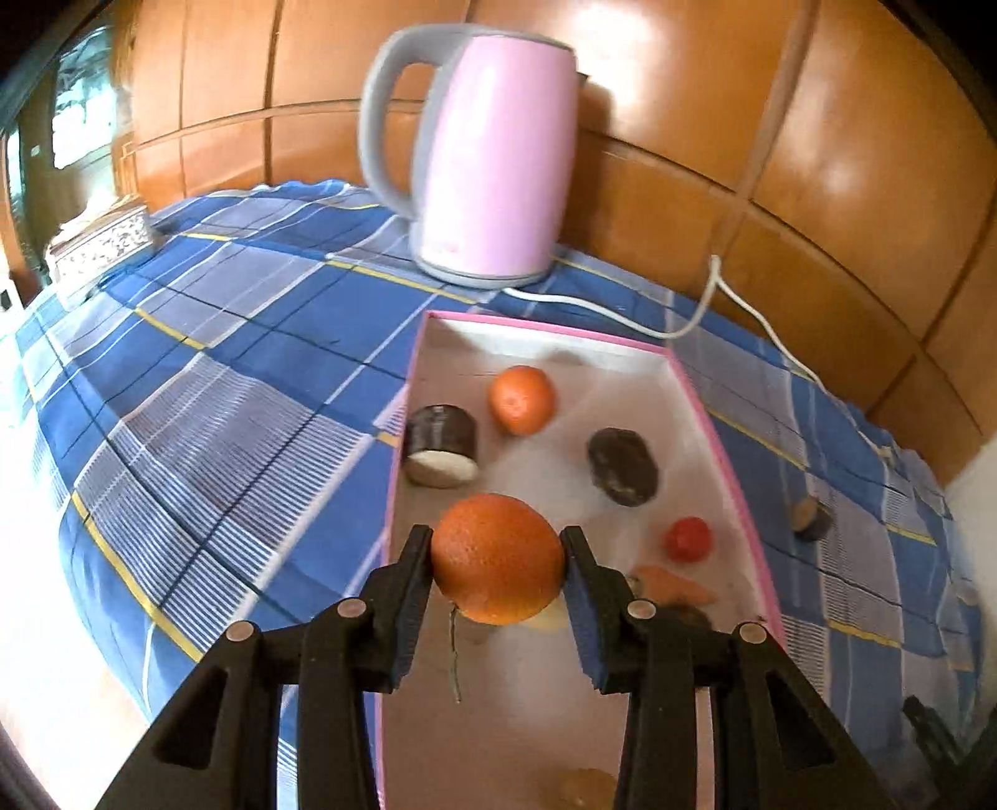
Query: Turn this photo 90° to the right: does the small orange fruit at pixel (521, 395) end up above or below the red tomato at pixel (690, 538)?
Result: Above
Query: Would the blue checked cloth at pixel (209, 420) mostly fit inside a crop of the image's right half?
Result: No
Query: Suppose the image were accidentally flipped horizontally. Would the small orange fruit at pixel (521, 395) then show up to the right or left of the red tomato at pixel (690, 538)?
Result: Right
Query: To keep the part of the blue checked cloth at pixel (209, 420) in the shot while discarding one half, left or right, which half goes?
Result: Right
